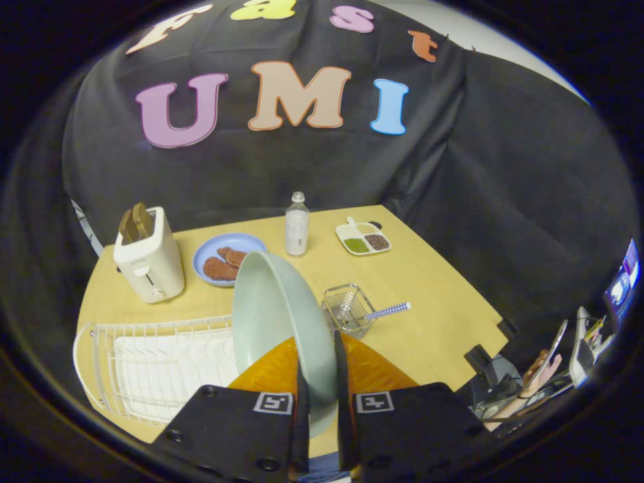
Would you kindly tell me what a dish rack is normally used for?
Holding dishes while they dry.
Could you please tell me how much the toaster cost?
Sorry, the photo can't show that.
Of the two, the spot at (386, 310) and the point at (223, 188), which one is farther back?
point at (223, 188)
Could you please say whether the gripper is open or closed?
Closed, around a plate.
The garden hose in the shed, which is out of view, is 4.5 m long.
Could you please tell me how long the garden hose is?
4.5 m
